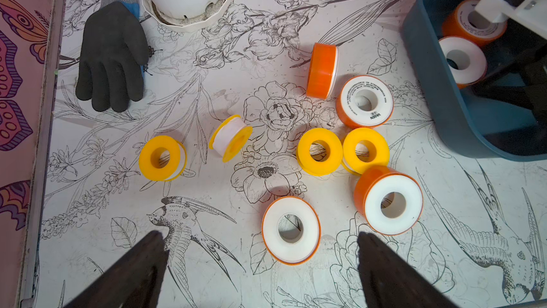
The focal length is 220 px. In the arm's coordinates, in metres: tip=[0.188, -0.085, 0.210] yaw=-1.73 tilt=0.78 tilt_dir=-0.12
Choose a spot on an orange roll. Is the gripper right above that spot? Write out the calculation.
Orange roll: pixel (290, 231)
Where the gripper would land: (269, 213)
Gap right in the image ≈ 0.029 m
Gap up in the image ≈ -0.022 m
Image right, in the arm's axes = (cos(yaw), sin(yaw)) = (cos(-1.73), sin(-1.73)) = (-0.159, -0.987)
Image up, in the arm's axes = (-sin(yaw), cos(yaw)) = (0.987, -0.159)
Move = gap right · image right + gap up · image up = 0.029 · (-0.159, -0.987) + (-0.022) · (0.987, -0.159) = (-0.026, -0.025) m
Target = tip + move = (0.188, -0.085) + (-0.026, -0.025) = (0.162, -0.110) m
Distance to move = √((-0.026)² + (-0.025)²) = 0.036 m
Lined up (within 0.02 m)? 0.036 ≥ 0.02, so no
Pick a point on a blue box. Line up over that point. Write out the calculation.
Blue box: pixel (464, 120)
Where the gripper would land: (269, 213)
Gap right in the image ≈ 0.230 m
Gap up in the image ≈ 0.098 m
Image right, in the arm's axes = (cos(yaw), sin(yaw)) = (cos(-1.73), sin(-1.73)) = (-0.159, -0.987)
Image up, in the arm's axes = (-sin(yaw), cos(yaw)) = (0.987, -0.159)
Move = gap right · image right + gap up · image up = 0.230 · (-0.159, -0.987) + 0.098 · (0.987, -0.159) = (0.060, -0.243) m
Target = tip + move = (0.188, -0.085) + (0.060, -0.243) = (0.248, -0.328) m
Distance to move = √(0.060² + (-0.243)²) = 0.250 m
Already lined up (within 0.02 m)? 0.250 ≥ 0.02, so no
